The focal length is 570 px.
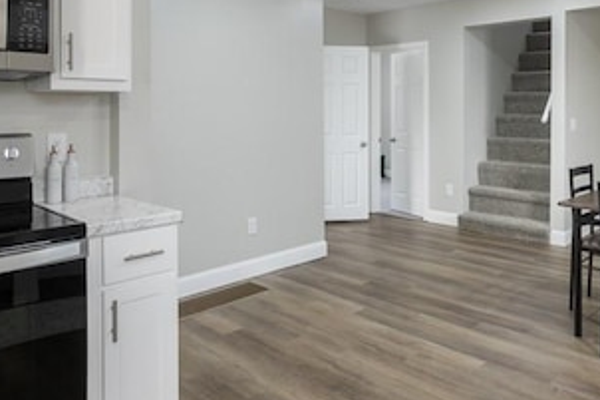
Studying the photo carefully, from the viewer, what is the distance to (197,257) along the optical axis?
417cm

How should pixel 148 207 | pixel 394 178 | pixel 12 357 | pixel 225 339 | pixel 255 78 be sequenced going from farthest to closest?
pixel 394 178
pixel 255 78
pixel 225 339
pixel 148 207
pixel 12 357

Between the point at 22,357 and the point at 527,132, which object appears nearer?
the point at 22,357

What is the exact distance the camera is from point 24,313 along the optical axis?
1854mm

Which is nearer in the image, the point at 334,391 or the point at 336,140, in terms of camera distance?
the point at 334,391

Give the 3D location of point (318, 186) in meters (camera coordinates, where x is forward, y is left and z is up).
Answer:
(4.98, -0.17, 0.15)

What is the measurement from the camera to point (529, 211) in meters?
5.76

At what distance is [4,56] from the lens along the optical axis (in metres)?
2.04

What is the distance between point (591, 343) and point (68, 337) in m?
2.71

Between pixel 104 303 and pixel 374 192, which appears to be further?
pixel 374 192

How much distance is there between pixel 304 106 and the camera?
473cm

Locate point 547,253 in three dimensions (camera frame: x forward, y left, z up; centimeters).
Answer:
(510, -223, -46)

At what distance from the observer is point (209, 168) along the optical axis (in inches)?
163

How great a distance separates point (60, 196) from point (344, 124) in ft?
13.3

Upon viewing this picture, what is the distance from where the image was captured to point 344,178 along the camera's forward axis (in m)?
6.32

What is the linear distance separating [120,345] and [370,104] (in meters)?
5.00

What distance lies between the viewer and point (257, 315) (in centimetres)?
373

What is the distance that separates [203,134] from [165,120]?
32cm

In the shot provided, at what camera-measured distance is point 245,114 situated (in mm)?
4306

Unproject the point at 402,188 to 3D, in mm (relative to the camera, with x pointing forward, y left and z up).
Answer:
(7152, -1305, 183)

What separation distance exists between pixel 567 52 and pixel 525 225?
1.72 m

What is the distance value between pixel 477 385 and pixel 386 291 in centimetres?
138

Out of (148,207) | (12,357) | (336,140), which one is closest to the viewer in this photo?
(12,357)
